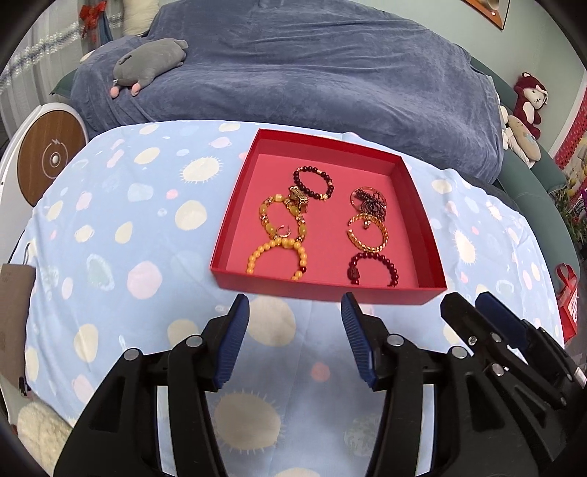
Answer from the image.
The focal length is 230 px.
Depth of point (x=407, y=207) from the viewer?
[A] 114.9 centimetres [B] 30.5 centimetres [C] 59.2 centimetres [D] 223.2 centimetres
[B]
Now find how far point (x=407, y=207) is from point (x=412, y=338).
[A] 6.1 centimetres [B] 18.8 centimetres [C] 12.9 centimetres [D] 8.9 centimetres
[B]
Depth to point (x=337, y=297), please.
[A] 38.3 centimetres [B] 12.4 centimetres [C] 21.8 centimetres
[C]
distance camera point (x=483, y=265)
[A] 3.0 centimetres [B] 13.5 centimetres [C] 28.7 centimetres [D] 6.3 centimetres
[C]
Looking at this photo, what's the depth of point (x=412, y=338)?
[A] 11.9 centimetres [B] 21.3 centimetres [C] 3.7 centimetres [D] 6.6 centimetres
[B]
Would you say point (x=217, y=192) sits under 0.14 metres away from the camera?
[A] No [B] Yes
[A]
